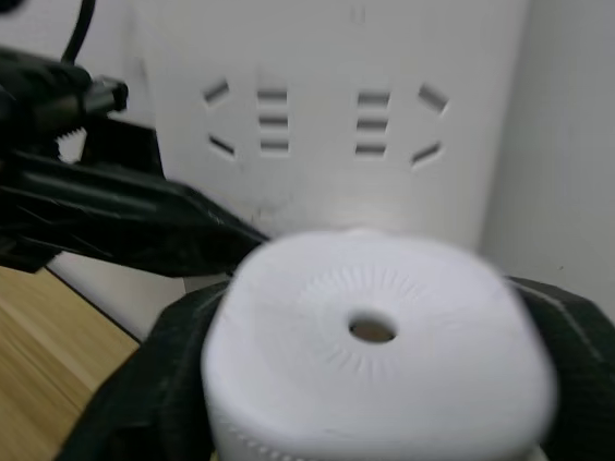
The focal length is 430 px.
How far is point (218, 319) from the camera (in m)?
0.072
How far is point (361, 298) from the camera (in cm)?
7.9
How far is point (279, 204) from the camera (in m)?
0.109
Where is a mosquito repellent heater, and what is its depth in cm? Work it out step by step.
Position in the image: (373, 369)
Endpoints: (202, 370), (553, 370)
Span in the image = 553 − 202 = 351 px
True span ≈ 5.6 cm
Distance = focal length × true span ÷ span in the image = 430 × 5.6 ÷ 351 = 6.9 cm
